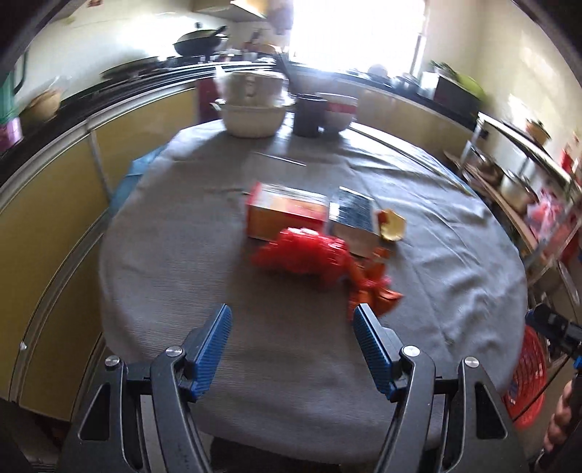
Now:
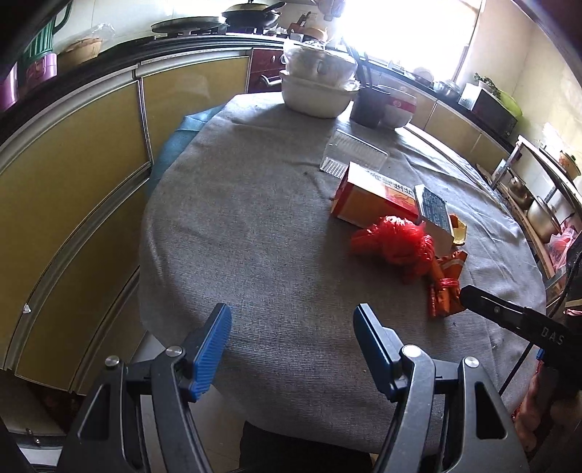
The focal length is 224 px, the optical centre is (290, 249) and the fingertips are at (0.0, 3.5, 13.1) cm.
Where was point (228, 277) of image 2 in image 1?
[155, 303]
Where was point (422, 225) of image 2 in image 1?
[326, 231]
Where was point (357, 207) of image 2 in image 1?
[263, 225]
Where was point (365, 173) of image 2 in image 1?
[269, 190]
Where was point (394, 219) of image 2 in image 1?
[289, 232]
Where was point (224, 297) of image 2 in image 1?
[152, 319]
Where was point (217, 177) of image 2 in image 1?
[153, 216]
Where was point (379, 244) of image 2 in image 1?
[280, 257]
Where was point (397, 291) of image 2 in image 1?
[312, 300]
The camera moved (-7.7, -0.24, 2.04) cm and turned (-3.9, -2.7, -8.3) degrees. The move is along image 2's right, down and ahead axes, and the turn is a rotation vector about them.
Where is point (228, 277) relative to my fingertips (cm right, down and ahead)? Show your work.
Match in image 1: (155, 303)
Lens distortion: too large to triangulate
Estimated depth ≈ 16.8 cm
Right of the camera ≈ -4.8 cm
Down from the camera ≈ 2.2 cm
Offset = (right, down, depth) - fingertips = (-4.8, 2.2, 16.8) - (0.0, 3.5, 13.1) = (-4.8, -1.3, 3.7) cm
Between the fingers? no
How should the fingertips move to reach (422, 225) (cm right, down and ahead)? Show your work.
Match in image 1: (326, 231)
Lens distortion: too large to triangulate
Estimated depth ≈ 18.5 cm
Right of the camera ≈ 12.5 cm
Down from the camera ≈ -2.3 cm
Offset = (right, down, depth) - fingertips = (12.5, -2.3, 18.5) - (0.0, 3.5, 13.1) = (12.5, -5.8, 5.4) cm
Between the fingers? no
